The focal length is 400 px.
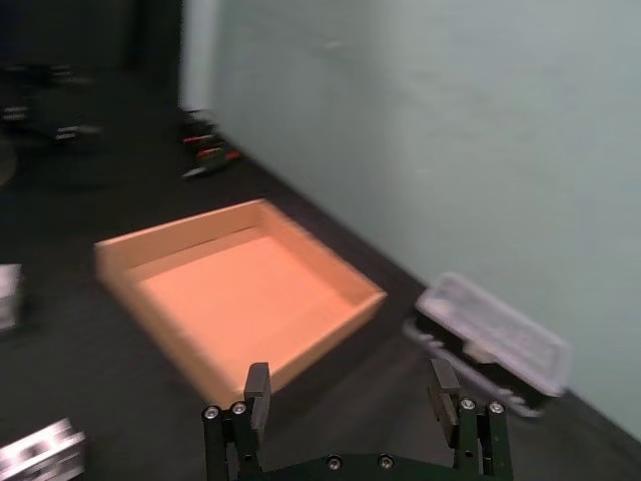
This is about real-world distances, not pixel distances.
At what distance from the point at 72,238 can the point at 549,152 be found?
686mm

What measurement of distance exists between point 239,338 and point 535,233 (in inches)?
21.99

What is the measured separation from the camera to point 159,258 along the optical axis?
0.422m

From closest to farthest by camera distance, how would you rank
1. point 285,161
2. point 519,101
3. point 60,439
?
point 60,439, point 519,101, point 285,161

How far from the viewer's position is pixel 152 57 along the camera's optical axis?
0.981m

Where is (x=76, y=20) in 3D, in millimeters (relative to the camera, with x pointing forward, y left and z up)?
(792, 492, 447)

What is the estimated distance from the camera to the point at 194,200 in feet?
1.751

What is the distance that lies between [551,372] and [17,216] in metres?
0.571

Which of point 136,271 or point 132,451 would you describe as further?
point 136,271

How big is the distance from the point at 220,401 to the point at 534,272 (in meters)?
0.611

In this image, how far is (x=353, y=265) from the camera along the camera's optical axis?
0.527m

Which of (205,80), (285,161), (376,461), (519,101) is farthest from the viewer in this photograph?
(205,80)

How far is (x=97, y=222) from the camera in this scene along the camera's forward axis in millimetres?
438

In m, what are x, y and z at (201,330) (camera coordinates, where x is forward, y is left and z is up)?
(0.364, 0.109, -0.082)

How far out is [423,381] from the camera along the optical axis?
15.73 inches

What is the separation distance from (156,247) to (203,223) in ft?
0.197

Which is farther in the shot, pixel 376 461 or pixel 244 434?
pixel 244 434

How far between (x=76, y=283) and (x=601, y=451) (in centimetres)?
53.9

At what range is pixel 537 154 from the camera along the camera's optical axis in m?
0.649

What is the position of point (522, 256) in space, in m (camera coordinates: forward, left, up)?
(0.707, -0.365, -0.027)

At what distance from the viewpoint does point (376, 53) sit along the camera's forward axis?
31.23 inches

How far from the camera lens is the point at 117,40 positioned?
85.4cm

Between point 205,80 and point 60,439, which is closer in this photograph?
point 60,439
